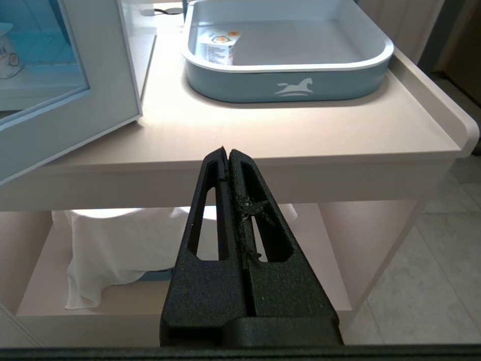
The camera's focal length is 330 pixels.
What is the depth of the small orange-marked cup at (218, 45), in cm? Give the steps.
True span ≈ 5.7 cm
Endpoints: (197, 41), (232, 48)
Apparent span = √((232 − 197)² + (48 − 41)²) = 36 px
Depth = focal length × true span ÷ apparent span = 330 × 5.7 ÷ 36 = 52.2 cm
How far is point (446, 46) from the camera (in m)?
2.050
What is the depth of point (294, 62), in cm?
62.3
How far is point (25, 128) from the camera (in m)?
0.393
